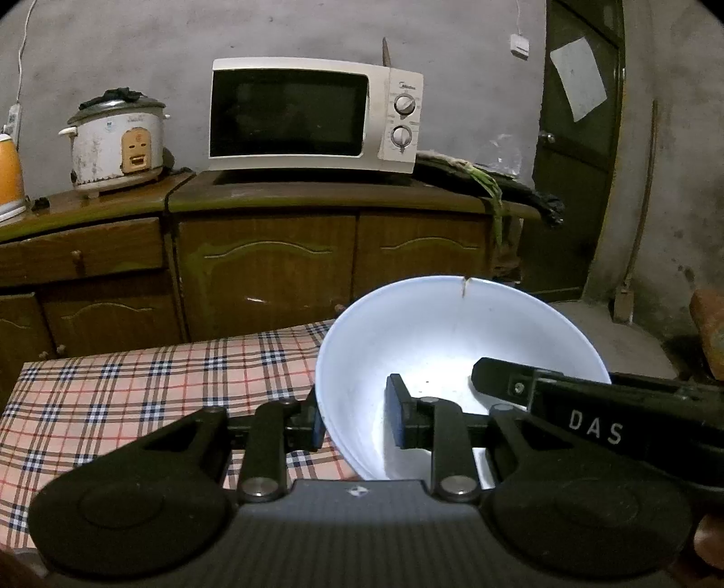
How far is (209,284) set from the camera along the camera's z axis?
64.9cm

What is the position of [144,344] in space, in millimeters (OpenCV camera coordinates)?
(-502, 87, 661)

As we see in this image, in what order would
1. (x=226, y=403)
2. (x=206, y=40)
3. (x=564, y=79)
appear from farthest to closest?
1. (x=564, y=79)
2. (x=206, y=40)
3. (x=226, y=403)

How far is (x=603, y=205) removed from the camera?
5.465 feet

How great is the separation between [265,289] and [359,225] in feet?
0.785

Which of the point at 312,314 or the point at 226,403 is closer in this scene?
the point at 226,403

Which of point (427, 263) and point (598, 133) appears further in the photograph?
point (598, 133)

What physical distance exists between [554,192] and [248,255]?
1.577 m

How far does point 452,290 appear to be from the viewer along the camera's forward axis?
0.177 meters

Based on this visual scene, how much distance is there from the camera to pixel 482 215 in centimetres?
76.0

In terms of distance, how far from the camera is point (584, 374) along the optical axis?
0.132 m

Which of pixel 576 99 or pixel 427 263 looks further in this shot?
pixel 576 99

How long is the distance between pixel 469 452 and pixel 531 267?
6.083ft

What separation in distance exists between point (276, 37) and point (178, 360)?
99.5cm

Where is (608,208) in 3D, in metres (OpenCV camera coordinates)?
(1.605, -0.640, 1.686)

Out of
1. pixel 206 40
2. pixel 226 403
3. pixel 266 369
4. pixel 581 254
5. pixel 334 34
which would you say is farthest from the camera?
pixel 581 254

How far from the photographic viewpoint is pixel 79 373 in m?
0.436

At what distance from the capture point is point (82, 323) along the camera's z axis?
0.581 m

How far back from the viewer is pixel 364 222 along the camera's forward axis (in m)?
0.690

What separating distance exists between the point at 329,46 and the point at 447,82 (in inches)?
17.94

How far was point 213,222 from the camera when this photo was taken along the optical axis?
1.954 ft

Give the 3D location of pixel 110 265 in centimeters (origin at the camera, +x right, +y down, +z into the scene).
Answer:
(-50.4, -8.2, 53.7)

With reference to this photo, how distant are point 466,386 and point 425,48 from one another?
1249mm
